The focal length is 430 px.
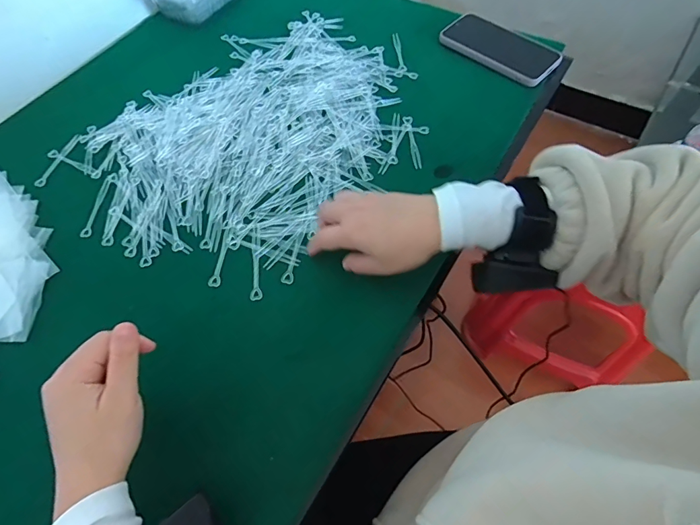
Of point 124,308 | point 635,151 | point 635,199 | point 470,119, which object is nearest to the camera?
point 635,199

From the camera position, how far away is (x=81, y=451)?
0.281 metres

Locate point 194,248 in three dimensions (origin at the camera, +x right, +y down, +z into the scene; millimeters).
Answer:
(-167, -16, 453)

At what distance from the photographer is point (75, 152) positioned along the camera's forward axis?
0.523 m

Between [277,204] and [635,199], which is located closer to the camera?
[635,199]

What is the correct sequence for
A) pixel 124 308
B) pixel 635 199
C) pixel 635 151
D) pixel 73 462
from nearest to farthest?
pixel 73 462 → pixel 635 199 → pixel 635 151 → pixel 124 308

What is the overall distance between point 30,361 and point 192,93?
373 millimetres

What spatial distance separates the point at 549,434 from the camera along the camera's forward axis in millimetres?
266

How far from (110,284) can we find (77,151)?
21.0 centimetres

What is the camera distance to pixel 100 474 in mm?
280

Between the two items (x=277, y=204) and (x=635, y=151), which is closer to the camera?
(x=635, y=151)

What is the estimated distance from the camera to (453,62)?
0.580 m

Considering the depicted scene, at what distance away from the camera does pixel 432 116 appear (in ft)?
1.727

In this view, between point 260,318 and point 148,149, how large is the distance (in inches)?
10.64

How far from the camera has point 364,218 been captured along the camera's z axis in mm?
380

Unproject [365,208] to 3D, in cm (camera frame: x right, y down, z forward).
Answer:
(1.4, -5.0, 38.8)

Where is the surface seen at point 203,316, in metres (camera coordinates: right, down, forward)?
(-0.143, 0.051, 0.415)

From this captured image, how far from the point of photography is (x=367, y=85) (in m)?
0.564

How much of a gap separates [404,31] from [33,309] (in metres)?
0.582

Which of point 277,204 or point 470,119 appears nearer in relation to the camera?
point 277,204

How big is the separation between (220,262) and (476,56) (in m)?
0.438

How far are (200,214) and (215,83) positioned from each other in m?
0.217

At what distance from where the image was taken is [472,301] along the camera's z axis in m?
1.019
